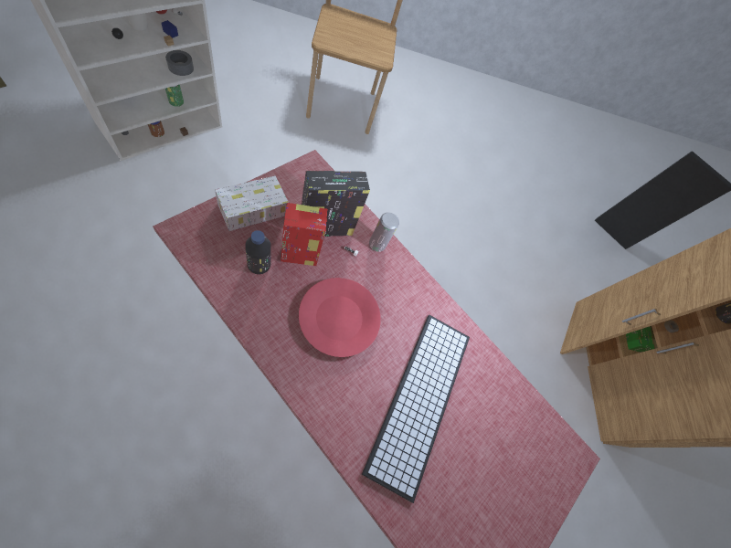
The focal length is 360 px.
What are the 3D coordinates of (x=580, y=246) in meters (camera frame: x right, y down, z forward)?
(1.393, -0.180, 2.355)

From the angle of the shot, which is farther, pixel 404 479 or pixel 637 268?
pixel 637 268

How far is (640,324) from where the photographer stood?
1.55 meters

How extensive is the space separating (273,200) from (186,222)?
0.24 m

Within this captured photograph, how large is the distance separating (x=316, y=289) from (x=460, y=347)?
1.377 ft

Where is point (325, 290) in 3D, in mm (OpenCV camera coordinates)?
(-106, 45, 972)

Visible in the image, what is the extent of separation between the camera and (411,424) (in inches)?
34.31

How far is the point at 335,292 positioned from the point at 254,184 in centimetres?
37.4

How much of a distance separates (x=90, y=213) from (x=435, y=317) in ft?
5.45

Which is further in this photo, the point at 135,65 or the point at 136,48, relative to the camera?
the point at 135,65

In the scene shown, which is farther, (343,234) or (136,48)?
(136,48)

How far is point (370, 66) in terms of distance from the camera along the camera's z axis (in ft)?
6.29

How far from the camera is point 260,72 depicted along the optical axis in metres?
2.34

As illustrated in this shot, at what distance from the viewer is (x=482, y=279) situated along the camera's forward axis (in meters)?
2.06

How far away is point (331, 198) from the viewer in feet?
2.93

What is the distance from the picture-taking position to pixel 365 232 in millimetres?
1097

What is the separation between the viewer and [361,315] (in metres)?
0.97
